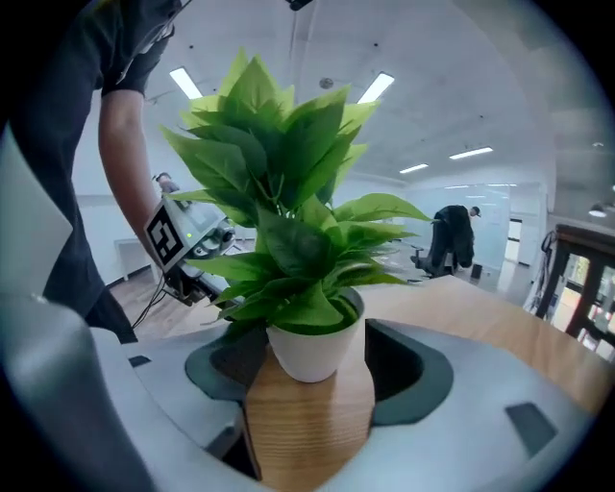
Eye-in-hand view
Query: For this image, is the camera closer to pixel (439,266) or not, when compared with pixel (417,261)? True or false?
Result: True
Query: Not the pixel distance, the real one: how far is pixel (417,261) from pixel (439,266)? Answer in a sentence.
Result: I get 32 cm.
